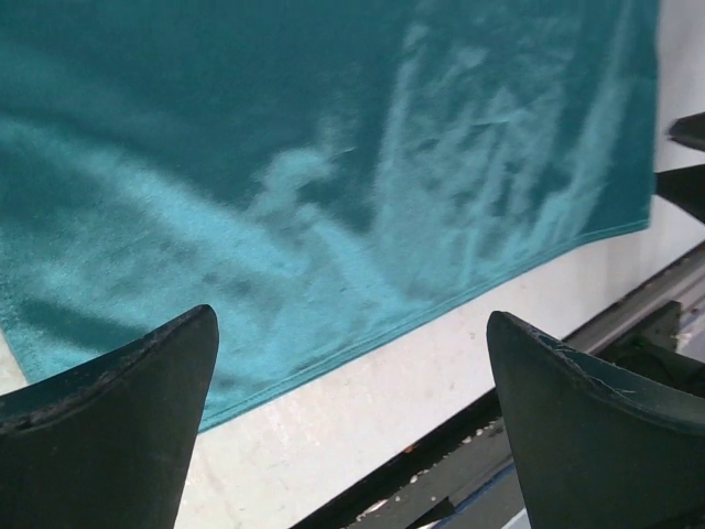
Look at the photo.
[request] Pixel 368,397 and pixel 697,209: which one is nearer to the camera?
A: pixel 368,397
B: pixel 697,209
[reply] A
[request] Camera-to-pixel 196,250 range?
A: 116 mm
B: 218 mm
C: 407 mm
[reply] B
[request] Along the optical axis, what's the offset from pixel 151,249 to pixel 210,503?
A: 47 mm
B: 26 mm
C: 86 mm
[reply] A
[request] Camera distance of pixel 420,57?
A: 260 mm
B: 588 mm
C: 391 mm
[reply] A
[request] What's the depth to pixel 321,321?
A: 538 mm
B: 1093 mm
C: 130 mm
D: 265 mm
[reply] D
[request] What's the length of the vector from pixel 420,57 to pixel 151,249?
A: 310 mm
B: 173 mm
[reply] B
